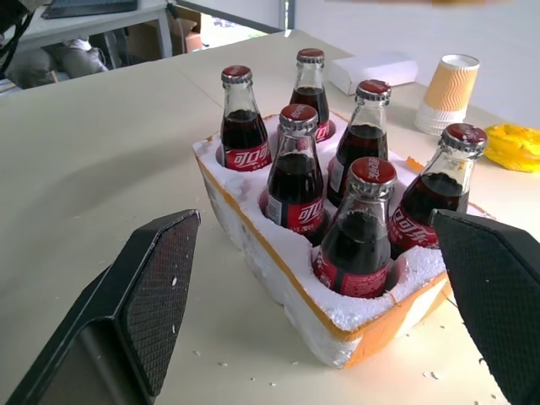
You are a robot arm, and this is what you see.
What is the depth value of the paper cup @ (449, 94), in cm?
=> 50.6
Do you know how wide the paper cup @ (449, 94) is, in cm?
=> 7.0
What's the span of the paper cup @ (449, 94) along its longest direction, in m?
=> 0.131
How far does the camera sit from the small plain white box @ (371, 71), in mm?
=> 624
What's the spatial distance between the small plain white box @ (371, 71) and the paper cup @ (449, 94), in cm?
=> 16.5
